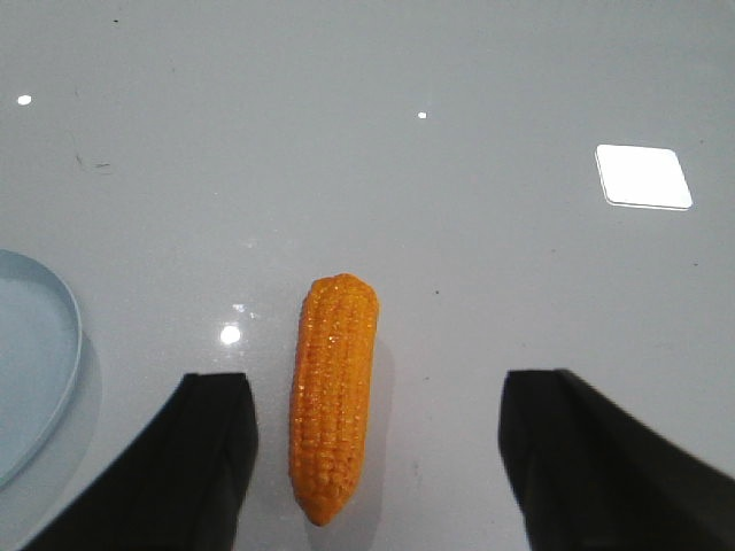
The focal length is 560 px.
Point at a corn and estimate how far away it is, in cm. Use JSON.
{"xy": [330, 395], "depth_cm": 29.0}
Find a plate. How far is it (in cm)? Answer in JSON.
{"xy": [39, 310], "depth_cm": 36.0}
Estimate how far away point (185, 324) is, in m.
0.357
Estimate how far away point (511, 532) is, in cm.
28.7
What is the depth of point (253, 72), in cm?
52.7
